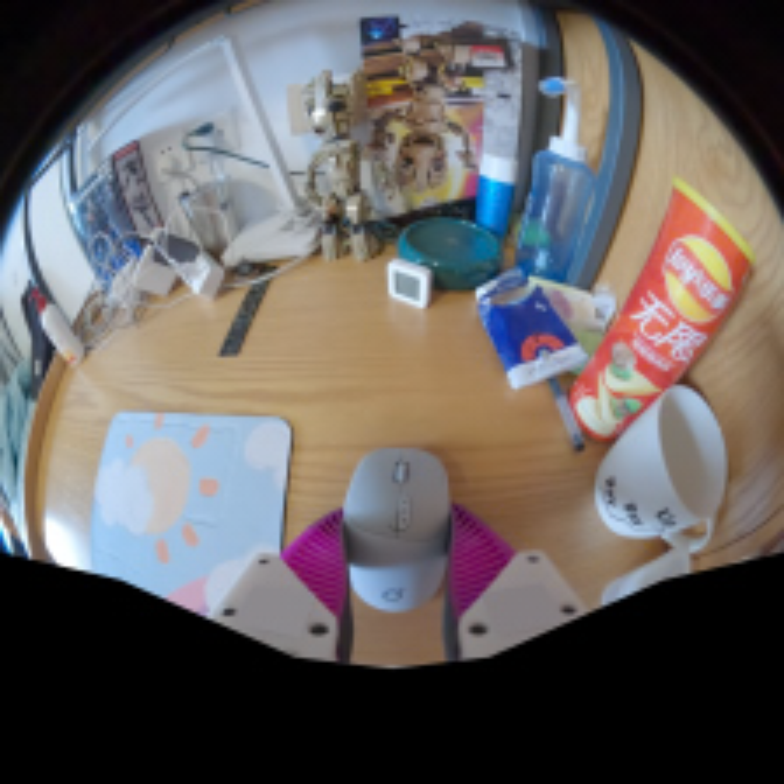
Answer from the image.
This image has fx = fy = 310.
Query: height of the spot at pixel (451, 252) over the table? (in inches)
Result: 1.2
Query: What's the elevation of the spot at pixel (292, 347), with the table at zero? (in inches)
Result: 0.0
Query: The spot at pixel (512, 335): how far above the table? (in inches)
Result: 0.8
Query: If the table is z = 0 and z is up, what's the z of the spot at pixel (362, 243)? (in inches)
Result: 1.0
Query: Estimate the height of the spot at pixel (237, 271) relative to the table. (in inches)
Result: 0.7
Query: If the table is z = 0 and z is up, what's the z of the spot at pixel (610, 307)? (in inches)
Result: 1.3
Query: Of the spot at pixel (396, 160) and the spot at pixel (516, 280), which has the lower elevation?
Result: spot at pixel (516, 280)
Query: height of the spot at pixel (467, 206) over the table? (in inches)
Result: 1.7
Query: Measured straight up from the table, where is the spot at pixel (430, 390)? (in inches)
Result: 0.0
